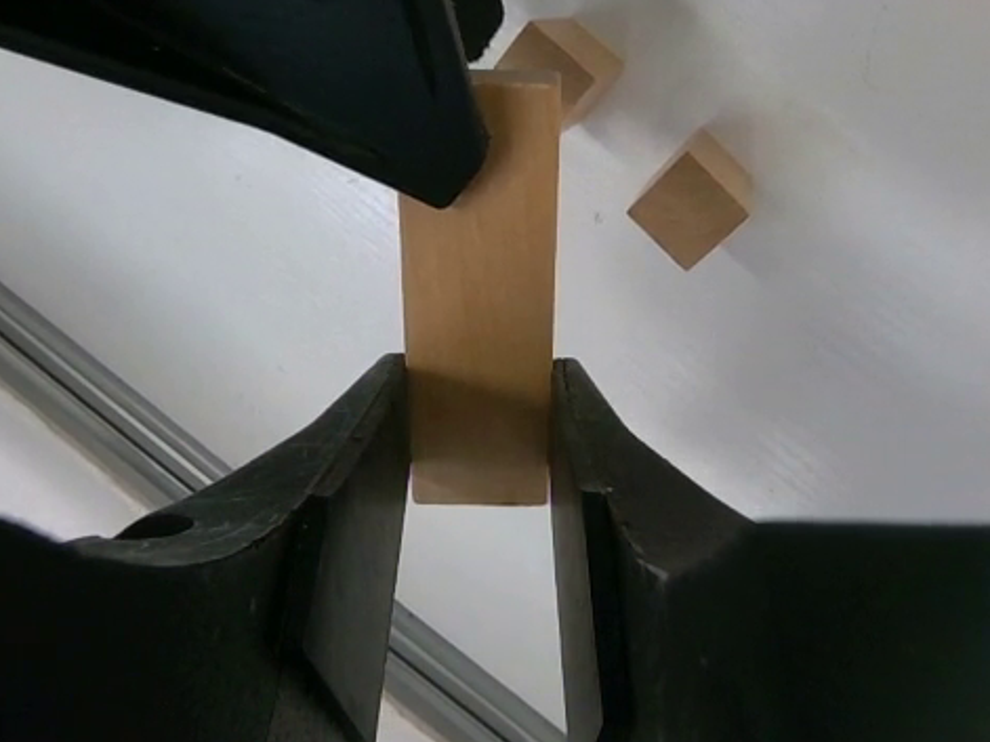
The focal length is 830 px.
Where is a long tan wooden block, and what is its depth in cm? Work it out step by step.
Location: (478, 257)
Endpoints: (404, 286), (553, 290)
Span in pixels = √((553 - 404)² + (290 - 286)²) = 149 px
Actual span ≈ 2.4 cm
Depth = focal length · actual span / span in pixels = 830 · 2.4 / 149 = 13.4 cm
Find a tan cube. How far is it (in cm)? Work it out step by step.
Location: (696, 200)
Endpoints: (665, 170), (729, 234)
Span in pixels = √((729 - 665)² + (234 - 170)²) = 91 px
Actual span ≈ 2.4 cm
Depth = focal length · actual span / span in pixels = 830 · 2.4 / 91 = 21.9 cm
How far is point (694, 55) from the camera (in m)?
0.259
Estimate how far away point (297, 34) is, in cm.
10.0
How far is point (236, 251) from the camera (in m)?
0.332
